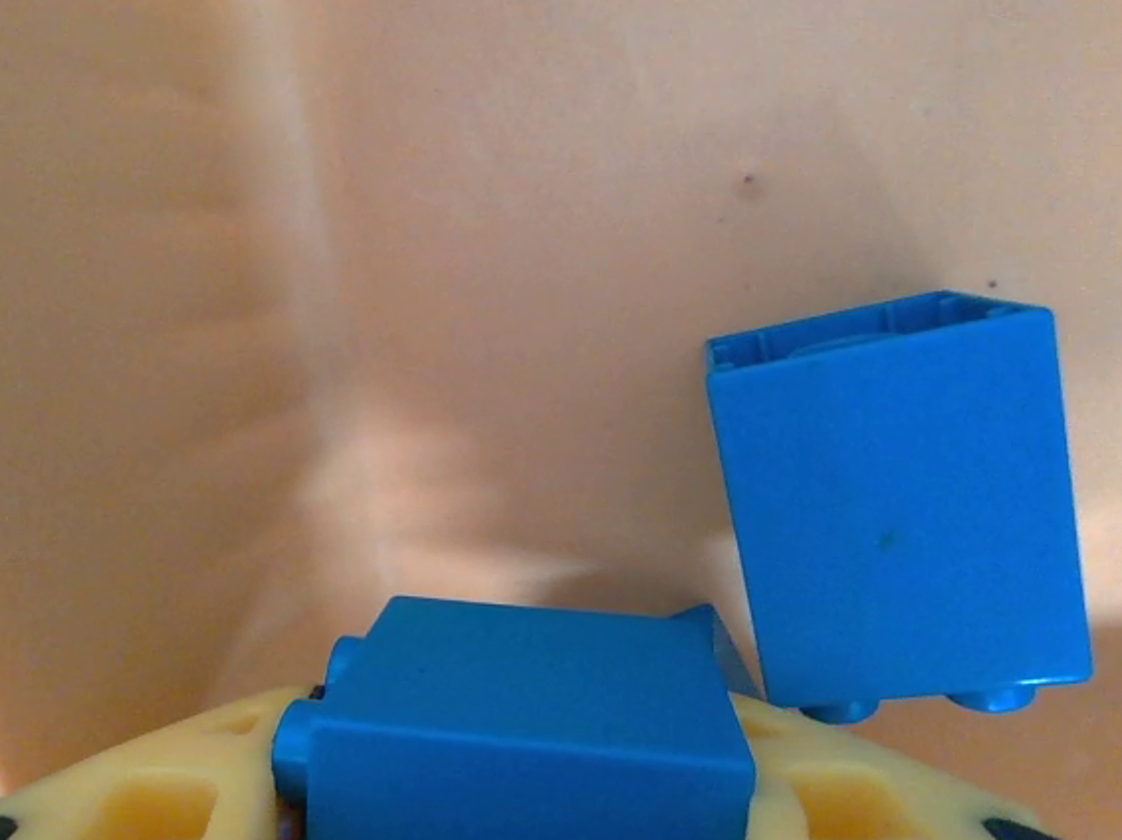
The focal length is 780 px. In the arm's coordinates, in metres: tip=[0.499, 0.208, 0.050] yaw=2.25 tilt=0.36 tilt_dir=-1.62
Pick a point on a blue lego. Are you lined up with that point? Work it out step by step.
Blue lego: pixel (518, 757)
Going straight down, the gripper lands at: (503, 732)
Error right in the picture ≈ 0.009 m
Error up in the picture ≈ 0.014 m (as if seen from straight overhead; perspective puts the point's pixel below the landing spot)
Picture right, in the arm's axes = (cos(yaw), sin(yaw)) = (cos(2.25), sin(2.25)) = (-0.628, 0.778)
Picture up, in the arm's axes = (-sin(yaw), cos(yaw)) = (-0.778, -0.628)
Move = error right · picture right + error up · picture up = 0.009 · (-0.628, 0.778) + 0.014 · (-0.778, -0.628) = (-0.017, -0.002) m
Goal = tip + move = (0.499, 0.208) + (-0.017, -0.002) = (0.482, 0.206) m
Length of the move = √((-0.017)² + (-0.002)²) = 0.017 m
Lined up (within 0.02 m)? 0.017 < 0.02, so yes
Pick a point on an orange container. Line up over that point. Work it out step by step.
Orange container: pixel (458, 193)
Going straight down, the gripper lands at: (503, 732)
Error right in the picture ≈ -0.015 m
Error up in the picture ≈ 0.065 m
Picture right, in the arm's axes = (cos(yaw), sin(yaw)) = (cos(2.25), sin(2.25)) = (-0.628, 0.778)
Picture up, in the arm's axes = (-sin(yaw), cos(yaw)) = (-0.778, -0.628)
Move = error right · picture right + error up · picture up = -0.015 · (-0.628, 0.778) + 0.065 · (-0.778, -0.628) = (-0.041, -0.052) m
Goal = tip + move = (0.499, 0.208) + (-0.041, -0.052) = (0.458, 0.156) m
Length of the move = √((-0.041)² + (-0.052)²) = 0.066 m
Lined up before moving (within 0.02 m)? 0.066 ≥ 0.02, so no
